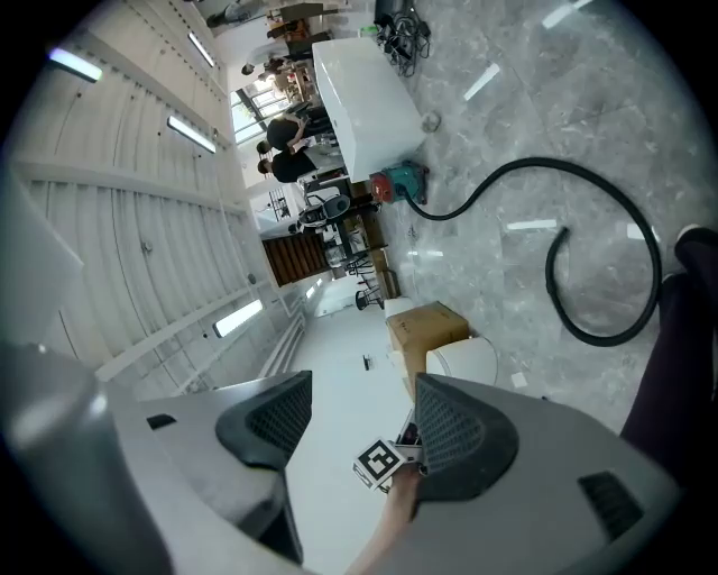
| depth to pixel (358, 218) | 3.38 metres |
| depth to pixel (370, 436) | 1.44 metres |
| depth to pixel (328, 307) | 5.73 metres |
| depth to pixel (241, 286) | 2.77 metres |
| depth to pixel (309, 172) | 2.25 metres |
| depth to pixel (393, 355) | 1.67 metres |
